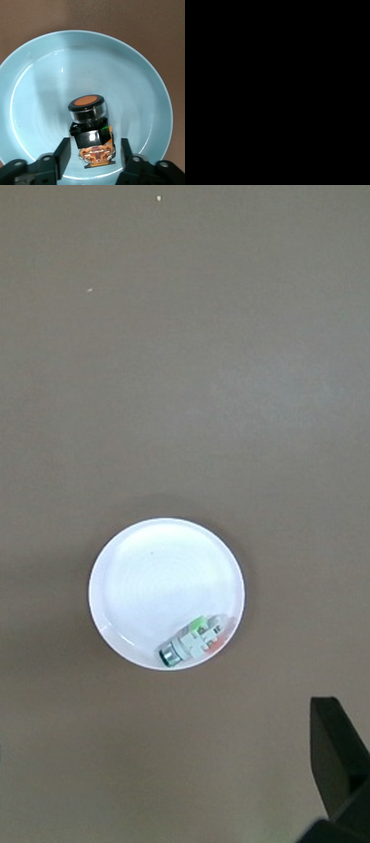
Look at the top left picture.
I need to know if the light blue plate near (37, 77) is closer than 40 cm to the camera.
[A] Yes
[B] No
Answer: A
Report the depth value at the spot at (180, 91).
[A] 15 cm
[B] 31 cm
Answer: A
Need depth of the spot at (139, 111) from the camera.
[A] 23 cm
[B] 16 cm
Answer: B
